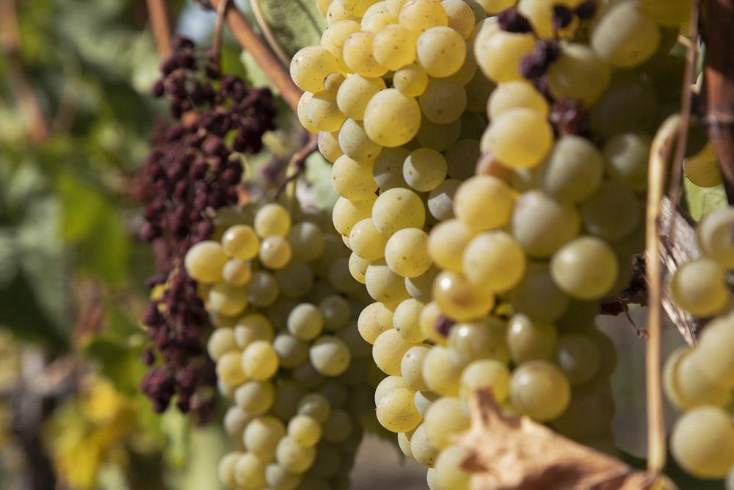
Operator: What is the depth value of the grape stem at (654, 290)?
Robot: ~0.230 m
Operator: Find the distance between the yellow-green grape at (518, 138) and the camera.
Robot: ~0.232 m
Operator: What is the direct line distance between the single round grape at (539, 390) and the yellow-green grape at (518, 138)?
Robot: ~0.050 m
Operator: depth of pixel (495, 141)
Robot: ~0.235 m
